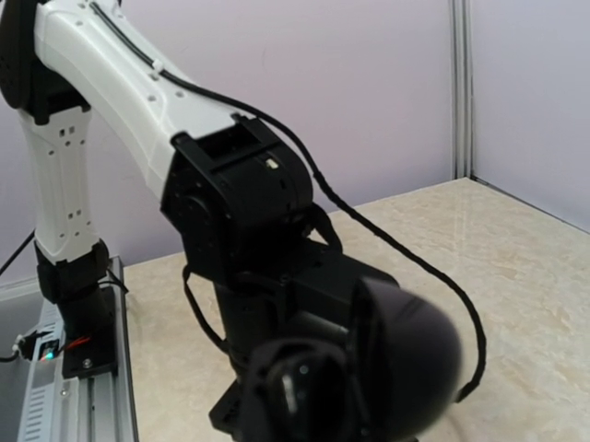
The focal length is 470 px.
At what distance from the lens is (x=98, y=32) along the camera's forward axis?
11.55 inches

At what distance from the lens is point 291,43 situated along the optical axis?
78.5 centimetres

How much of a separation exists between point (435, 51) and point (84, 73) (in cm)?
77.3

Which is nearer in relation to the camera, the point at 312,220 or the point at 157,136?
the point at 157,136

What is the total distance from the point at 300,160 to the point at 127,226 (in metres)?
0.604

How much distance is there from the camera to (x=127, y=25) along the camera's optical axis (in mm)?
311

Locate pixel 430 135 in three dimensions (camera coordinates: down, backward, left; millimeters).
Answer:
(-180, -960, -296)

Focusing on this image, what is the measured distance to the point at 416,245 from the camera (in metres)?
0.725

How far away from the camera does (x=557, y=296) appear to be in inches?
21.85

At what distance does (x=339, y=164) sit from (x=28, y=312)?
2.007 ft

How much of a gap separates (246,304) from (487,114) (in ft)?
2.611

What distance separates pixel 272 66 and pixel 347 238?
0.320 meters

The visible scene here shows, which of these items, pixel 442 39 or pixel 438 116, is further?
pixel 438 116

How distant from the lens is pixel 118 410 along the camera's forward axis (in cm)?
47.2

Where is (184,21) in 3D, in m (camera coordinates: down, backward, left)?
(-0.320, -0.709, 0.169)

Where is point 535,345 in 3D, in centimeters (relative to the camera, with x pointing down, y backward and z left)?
(13.9, -48.1, -27.4)

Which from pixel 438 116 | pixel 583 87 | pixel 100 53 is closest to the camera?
pixel 100 53

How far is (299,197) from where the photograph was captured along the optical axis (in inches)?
10.89

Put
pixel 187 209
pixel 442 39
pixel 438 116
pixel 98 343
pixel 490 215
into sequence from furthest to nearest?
pixel 438 116, pixel 442 39, pixel 490 215, pixel 98 343, pixel 187 209

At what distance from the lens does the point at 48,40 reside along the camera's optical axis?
12.05 inches

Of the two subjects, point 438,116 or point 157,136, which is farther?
point 438,116

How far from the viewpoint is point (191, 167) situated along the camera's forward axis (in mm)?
251

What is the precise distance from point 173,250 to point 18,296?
28.5 cm
